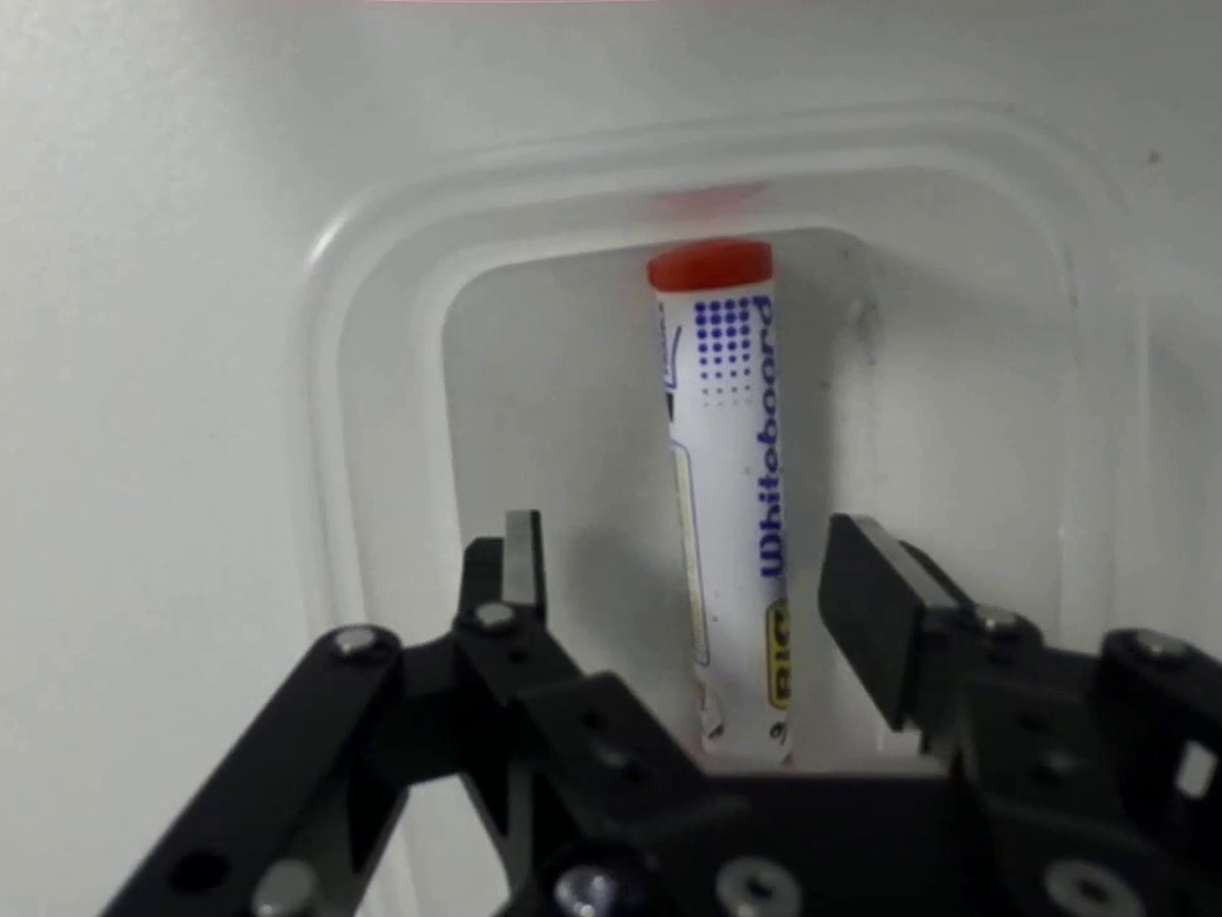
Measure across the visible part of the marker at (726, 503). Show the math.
Actual span ~ 1.8 cm
Endpoints: (678, 506), (783, 501)
Span in the image = sqrt((783 - 678)**2 + (506 - 501)**2) = 105 px
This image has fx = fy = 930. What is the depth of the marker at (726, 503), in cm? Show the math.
Distance from the camera = focal length * actual span / span in the image = 930 * 1.8 / 105 = 15.9 cm
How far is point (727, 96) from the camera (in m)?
0.163
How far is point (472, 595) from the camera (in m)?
0.140
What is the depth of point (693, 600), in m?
0.173
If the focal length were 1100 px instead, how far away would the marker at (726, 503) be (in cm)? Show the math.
Distance from the camera = focal length * actual span / span in the image = 1100 * 1.8 / 105 = 18.9 cm
